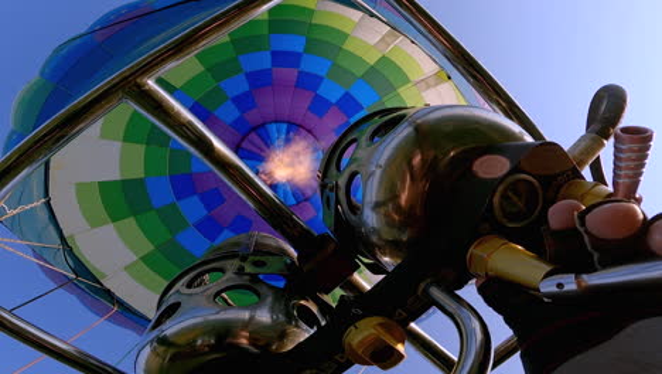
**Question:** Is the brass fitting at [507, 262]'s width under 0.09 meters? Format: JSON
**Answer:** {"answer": true}

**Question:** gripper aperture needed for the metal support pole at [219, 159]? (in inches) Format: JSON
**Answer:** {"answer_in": 1.8}

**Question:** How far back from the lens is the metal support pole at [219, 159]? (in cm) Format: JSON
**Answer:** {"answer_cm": 193.0}

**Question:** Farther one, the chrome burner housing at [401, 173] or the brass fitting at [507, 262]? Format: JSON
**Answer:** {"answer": "chrome burner housing"}

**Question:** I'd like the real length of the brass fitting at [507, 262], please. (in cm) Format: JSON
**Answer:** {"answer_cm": 11.5}

